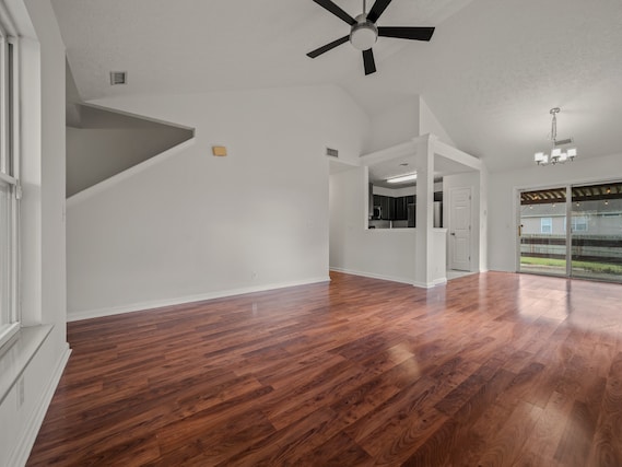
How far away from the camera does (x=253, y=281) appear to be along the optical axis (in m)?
4.40

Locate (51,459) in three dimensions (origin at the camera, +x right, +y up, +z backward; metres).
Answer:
(-1.12, -0.98, -1.20)

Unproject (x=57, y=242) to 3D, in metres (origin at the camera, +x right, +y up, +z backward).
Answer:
(-1.84, -0.06, -2.01)

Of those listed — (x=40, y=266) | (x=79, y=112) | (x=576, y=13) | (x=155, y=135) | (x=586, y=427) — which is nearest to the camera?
(x=586, y=427)

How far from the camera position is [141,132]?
502 cm

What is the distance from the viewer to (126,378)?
1868 mm

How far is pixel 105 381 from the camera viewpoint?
1843mm

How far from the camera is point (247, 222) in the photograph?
171 inches

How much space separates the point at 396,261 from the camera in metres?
5.20

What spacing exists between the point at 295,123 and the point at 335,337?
3868 millimetres

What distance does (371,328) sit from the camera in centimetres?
270

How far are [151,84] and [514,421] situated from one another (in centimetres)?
459

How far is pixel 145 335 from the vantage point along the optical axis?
8.62ft

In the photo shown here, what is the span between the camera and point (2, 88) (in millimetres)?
1506

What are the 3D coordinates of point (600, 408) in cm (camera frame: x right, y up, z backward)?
(164, -99, -143)

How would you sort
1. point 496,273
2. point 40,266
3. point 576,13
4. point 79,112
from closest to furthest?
point 40,266 < point 576,13 < point 79,112 < point 496,273

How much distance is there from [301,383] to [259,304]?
6.50 feet

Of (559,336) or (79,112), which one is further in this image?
(79,112)

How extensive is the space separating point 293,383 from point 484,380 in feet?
4.23

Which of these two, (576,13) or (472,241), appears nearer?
(576,13)

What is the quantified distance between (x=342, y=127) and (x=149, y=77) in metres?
3.55

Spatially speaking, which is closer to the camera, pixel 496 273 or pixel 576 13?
pixel 576 13

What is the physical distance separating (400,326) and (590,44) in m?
4.46
